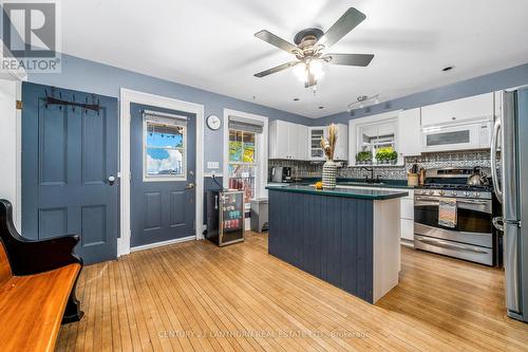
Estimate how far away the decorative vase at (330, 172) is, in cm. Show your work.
Edges: (330, 160), (328, 188)
Actual size ≈ 33.6 cm
Size in the image = √((330 − 328)² + (188 − 160)²) = 28 px
Focal length ≈ 210 px
Distance = focal length × actual size / size in the image = 210 × 33.6 / 28 = 252.0 cm
